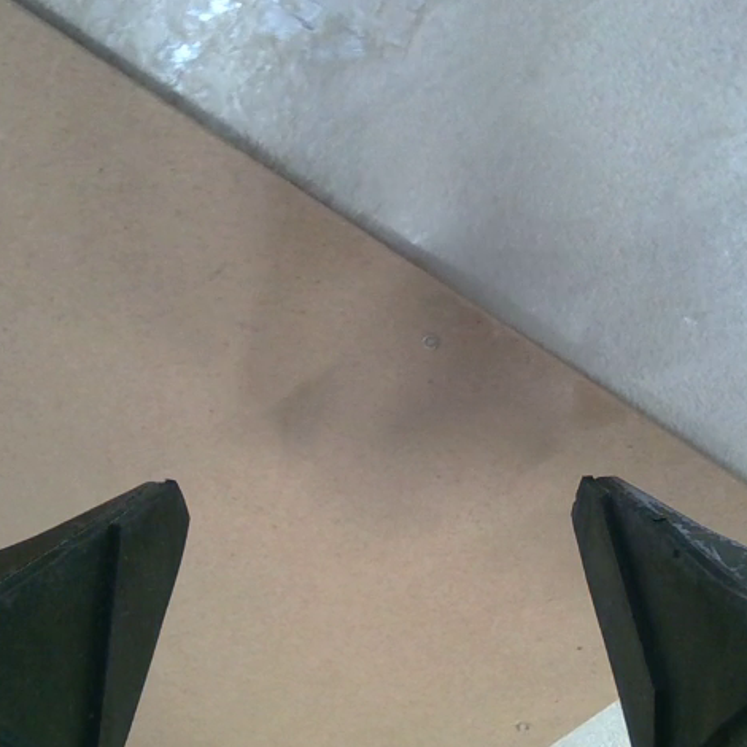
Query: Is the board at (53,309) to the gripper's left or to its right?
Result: Left.
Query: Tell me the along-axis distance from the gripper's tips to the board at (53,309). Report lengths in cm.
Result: Looks like 5.2 cm.
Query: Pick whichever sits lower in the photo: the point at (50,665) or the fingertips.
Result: In the photo, the point at (50,665) appears lower than the fingertips.
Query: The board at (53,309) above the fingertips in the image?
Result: Yes.
